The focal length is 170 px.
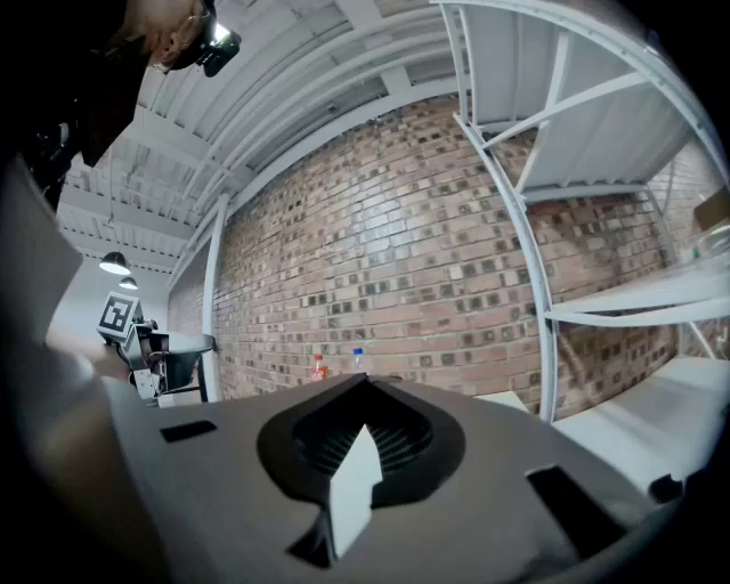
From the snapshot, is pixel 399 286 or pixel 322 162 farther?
pixel 322 162

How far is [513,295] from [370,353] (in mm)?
585

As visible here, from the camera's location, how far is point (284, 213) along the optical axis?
1.09m

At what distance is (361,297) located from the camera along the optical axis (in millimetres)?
741

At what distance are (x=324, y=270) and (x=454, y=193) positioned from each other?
27.32 inches

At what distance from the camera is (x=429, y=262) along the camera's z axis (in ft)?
2.08

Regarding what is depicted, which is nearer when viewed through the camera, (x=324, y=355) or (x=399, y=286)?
(x=399, y=286)

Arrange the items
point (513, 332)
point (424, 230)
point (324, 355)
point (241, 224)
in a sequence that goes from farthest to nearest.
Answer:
point (241, 224), point (324, 355), point (424, 230), point (513, 332)

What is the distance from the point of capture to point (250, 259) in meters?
1.21

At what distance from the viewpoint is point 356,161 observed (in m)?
0.88

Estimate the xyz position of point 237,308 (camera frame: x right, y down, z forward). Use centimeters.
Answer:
(-103.0, 17.1, 121.0)

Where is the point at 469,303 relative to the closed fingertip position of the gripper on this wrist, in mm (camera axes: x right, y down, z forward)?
(376, 5, 447)

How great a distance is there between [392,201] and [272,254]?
2.789ft

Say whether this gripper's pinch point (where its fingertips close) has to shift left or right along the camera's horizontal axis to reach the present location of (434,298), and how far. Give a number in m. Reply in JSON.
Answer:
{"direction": "right", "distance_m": 0.263}

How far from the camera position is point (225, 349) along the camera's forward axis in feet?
4.14

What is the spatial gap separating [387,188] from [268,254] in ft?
2.90

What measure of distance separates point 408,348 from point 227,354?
1555 millimetres

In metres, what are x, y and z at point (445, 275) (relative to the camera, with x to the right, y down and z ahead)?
(0.298, -0.045, 0.602)

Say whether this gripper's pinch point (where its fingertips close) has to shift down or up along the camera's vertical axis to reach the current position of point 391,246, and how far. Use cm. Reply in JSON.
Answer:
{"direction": "up", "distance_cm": 22.4}

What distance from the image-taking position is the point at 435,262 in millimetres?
625

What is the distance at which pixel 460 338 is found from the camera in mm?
550

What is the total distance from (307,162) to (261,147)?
0.90 metres

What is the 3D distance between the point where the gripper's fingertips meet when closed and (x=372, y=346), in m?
0.61

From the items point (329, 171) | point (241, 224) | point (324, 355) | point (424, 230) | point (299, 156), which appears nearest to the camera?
point (424, 230)

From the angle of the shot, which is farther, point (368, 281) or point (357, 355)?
point (368, 281)

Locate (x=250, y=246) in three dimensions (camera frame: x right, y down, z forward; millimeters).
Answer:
(-938, -333, 1244)

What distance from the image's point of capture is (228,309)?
1.29 meters
